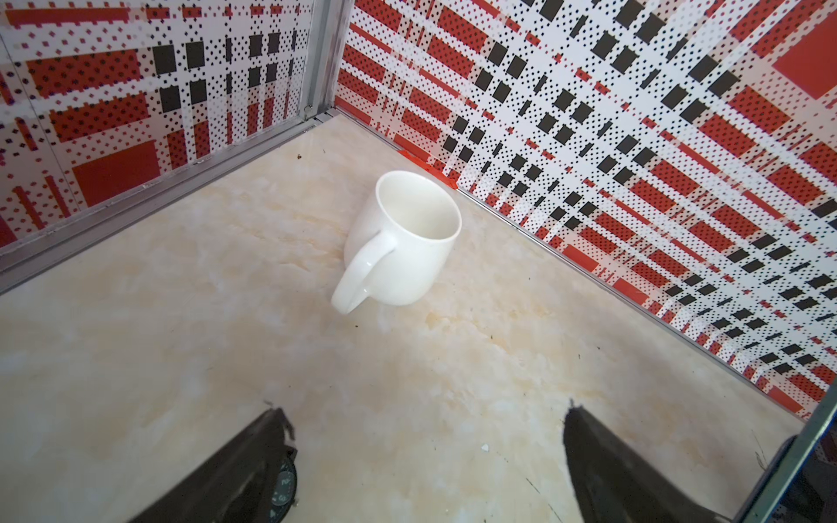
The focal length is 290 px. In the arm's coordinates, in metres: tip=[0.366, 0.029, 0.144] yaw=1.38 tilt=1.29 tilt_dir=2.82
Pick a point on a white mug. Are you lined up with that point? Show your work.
White mug: pixel (385, 247)
Going straight down, the gripper lands at: (330, 497)
Offset right in the image ~ -0.005 m (measured in the arm's xy plane; from this camera angle, the point appears right of the landing spot)
Offset up in the image ~ 0.128 m
Image right, in the arm's axes = (cos(yaw), sin(yaw)) = (cos(1.38), sin(1.38)) = (0.190, 0.982)
Image up, in the arm's axes = (-sin(yaw), cos(yaw)) = (-0.982, 0.190)
Move = offset right * image right + offset up * image up = -0.005 * (0.190, 0.982) + 0.128 * (-0.982, 0.190) = (-0.127, 0.019) m
Goal = tip + move = (0.366, 0.029) + (-0.127, 0.019) = (0.239, 0.048) m
Distance to move = sqrt((-0.127)**2 + 0.019**2) = 0.128 m
Lined up (within 0.02 m)? 0.128 >= 0.02, so no
